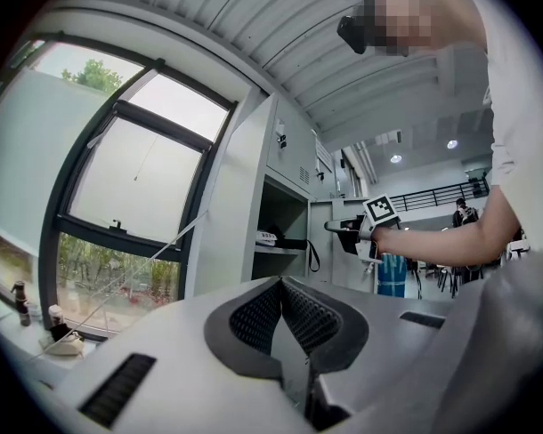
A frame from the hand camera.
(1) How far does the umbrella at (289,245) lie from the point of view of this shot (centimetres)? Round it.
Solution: 46 cm
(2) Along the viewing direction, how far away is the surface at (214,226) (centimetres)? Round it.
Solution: 52 cm
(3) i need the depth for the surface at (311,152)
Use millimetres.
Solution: 626 mm
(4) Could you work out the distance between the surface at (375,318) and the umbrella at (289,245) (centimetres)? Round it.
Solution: 42 cm
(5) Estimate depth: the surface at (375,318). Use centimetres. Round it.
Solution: 4 cm
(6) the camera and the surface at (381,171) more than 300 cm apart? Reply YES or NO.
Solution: YES
